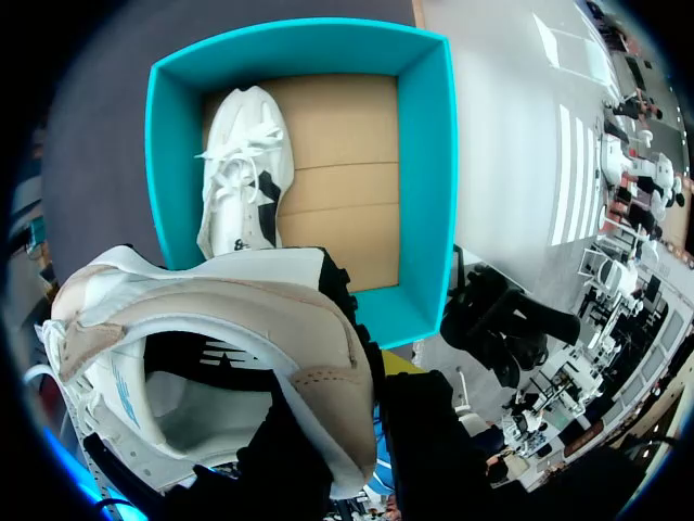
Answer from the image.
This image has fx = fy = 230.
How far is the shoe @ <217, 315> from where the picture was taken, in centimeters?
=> about 6.7 cm
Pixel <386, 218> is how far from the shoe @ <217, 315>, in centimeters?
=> about 30.8 cm
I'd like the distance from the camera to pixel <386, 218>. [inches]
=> about 13.7 in
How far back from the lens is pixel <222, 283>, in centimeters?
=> about 8.0 cm
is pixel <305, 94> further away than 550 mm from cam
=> no
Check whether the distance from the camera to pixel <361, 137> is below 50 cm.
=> yes
